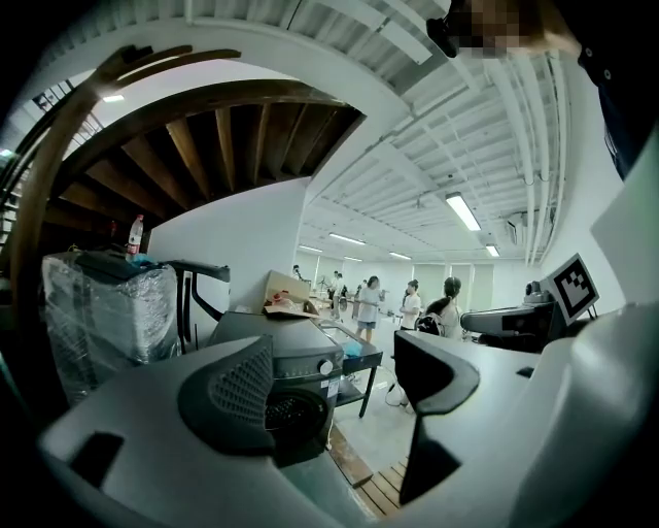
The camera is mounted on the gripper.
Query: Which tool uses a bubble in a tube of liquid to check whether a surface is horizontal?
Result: A spirit level uses a bubble in liquid to show whether a surface is horizontal.
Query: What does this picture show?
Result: It is a fisheye view of a bright white indoor room with a curved staircase, a grey front-loading machine, and several people standing in the background.
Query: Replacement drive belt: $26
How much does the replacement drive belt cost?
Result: The replacement drive belt costs $26.
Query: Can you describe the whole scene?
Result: A wide fisheye view shows a white room with exposed pipes and bright strip lights on the ceiling. A curved staircase rises on the left above a bundle wrapped in clear plastic, and a grey machine with a round opening stands near the middle with an open carton on top. Several people are farther back, and a black-and-white square marker is on the right.
Query: What's the depth to the point at (372, 166)?
Result: 5.7 feet
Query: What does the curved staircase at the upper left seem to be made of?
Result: Dark brown wood
